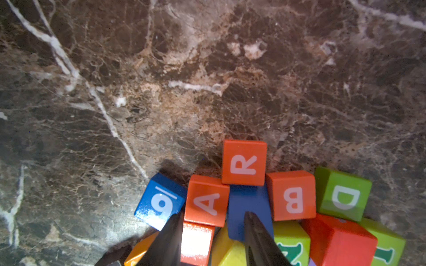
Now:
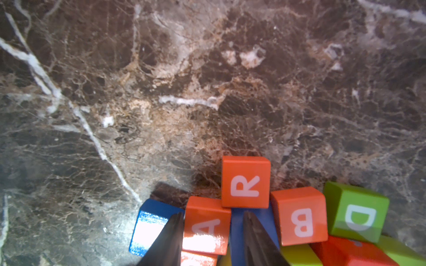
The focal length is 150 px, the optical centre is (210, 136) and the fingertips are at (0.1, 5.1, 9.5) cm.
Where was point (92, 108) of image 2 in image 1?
[107, 88]
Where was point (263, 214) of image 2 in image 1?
[259, 191]
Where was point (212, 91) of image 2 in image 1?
[217, 78]
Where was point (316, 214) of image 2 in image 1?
[306, 194]
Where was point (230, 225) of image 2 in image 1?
[228, 199]
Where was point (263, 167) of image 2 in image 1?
[260, 148]
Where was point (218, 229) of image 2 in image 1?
[218, 202]
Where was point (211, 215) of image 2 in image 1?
[211, 190]
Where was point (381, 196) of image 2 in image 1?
[365, 179]
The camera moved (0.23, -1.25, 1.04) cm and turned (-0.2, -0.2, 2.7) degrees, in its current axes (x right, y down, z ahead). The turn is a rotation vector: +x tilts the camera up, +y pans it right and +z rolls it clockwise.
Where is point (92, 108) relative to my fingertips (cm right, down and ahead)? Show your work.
Same point in image 1: (107, 88)
Lens distortion: small, but non-square pixels can throw off triangulation
Depth by eye ≈ 10.8 cm
Right of the camera ≈ -8.6 cm
Down from the camera ≈ -1.9 cm
From the fingertips = (right, down, depth) − fingertips = (-8.6, -1.9, 10.8) − (0.1, 5.1, 9.5) = (-8.7, -7.0, 1.3) cm
If I closed now, would that point be between the fingertips? no
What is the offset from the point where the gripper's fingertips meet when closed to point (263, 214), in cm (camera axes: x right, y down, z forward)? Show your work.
Same point in image 1: (259, 191)
Lens distortion: small
Without the rotation = (259, 191) rotated by (0.2, 0.2, -2.7) degrees = (262, 188)
Parallax in y = 188 − 214 = -26 px
Pixels from centre = 188 − 136 = 52 px
Depth = (focal length × move down − pixels from centre × move ahead) ÷ parallax = (150 × (-1.25) − 52 × 1.04) ÷ (-26) = (-187.5 − 54.08) ÷ (-26) = -241.58 ÷ (-26) = 9.3 cm
Right of the camera ≈ 3.3 cm
Down from the camera ≈ 4.5 cm
From the fingertips = (right, down, depth) − fingertips = (3.3, 4.5, 9.3) − (0.1, 5.1, 9.5) = (3.2, -0.6, -0.2) cm
If I closed now, would that point be between the fingertips? maybe
